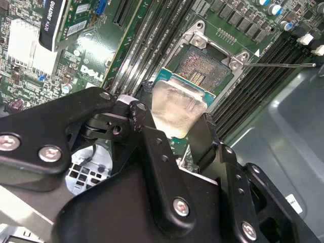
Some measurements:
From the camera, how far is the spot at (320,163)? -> 6.2 inches
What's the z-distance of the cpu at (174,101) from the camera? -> 5.6 inches
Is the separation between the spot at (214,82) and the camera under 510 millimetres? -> yep
